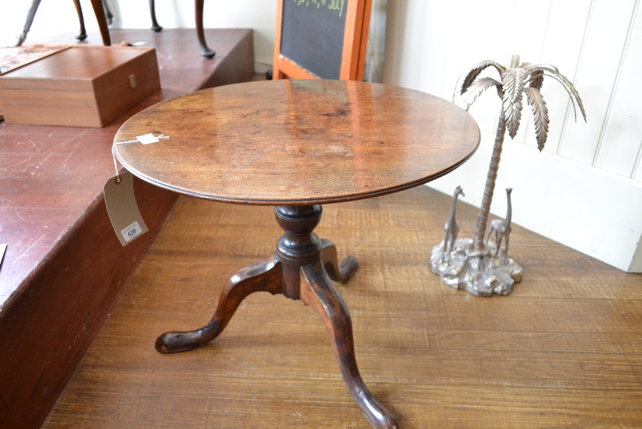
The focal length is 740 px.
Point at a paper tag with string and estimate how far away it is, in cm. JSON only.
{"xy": [123, 208], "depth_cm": 128.3}
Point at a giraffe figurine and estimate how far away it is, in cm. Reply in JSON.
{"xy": [451, 226], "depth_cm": 171.3}
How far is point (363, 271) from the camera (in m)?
1.79
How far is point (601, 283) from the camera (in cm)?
173.3
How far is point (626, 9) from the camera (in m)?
1.60
